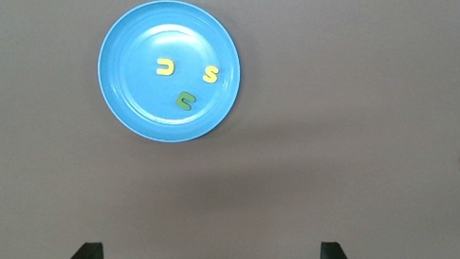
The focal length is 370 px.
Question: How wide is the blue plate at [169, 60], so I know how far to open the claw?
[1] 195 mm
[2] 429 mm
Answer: [1] 195 mm

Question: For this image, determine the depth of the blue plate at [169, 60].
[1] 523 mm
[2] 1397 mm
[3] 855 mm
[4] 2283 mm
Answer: [1] 523 mm

